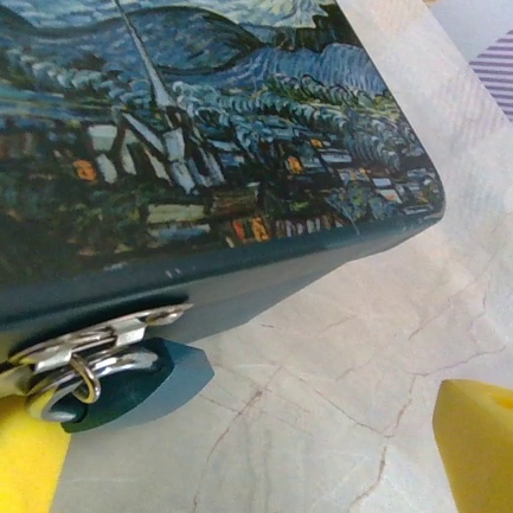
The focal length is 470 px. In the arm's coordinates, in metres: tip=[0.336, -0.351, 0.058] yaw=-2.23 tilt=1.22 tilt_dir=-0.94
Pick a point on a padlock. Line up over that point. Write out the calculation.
Padlock: at (130, 380)
Spot straight below the gripper: (162, 446)
Error right in the image ≈ -0.022 m
Error up in the image ≈ 0.003 m
Image right, in the arm's axes = (cos(yaw), sin(yaw)) = (cos(-2.23), sin(-2.23)) = (-0.612, -0.790)
Image up, in the arm's axes = (-sin(yaw), cos(yaw)) = (0.790, -0.612)
Move = error right · image right + error up · image up = -0.022 · (-0.612, -0.790) + 0.003 · (0.790, -0.612) = (0.016, 0.016) m
Target = tip + move = (0.336, -0.351) + (0.016, 0.016) = (0.352, -0.335) m
Distance to move = √(0.016² + 0.016²) = 0.023 m
Lined up before moving (within 0.02 m)? 0.023 ≥ 0.02, so no
